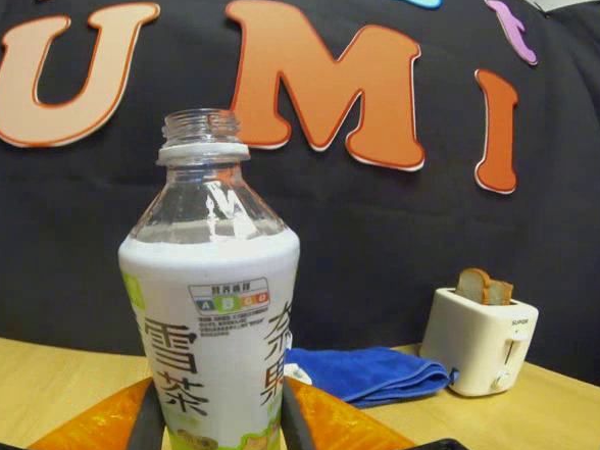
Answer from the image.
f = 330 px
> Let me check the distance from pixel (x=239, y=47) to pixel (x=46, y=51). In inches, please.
About 12.8 inches.
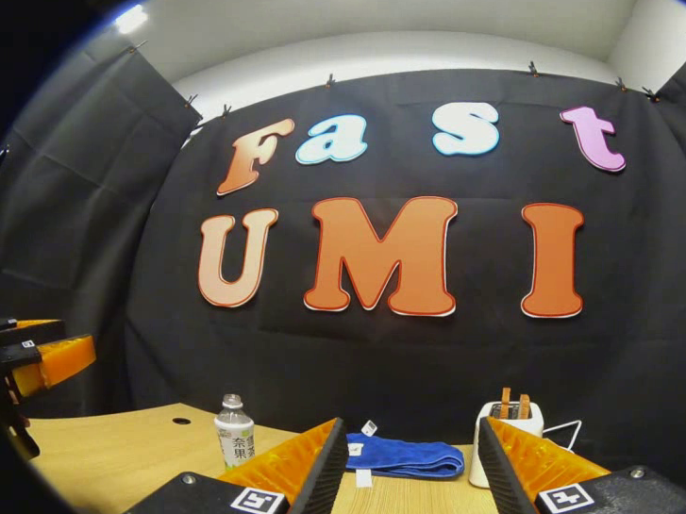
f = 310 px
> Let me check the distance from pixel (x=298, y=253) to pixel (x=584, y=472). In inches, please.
About 29.6 inches.
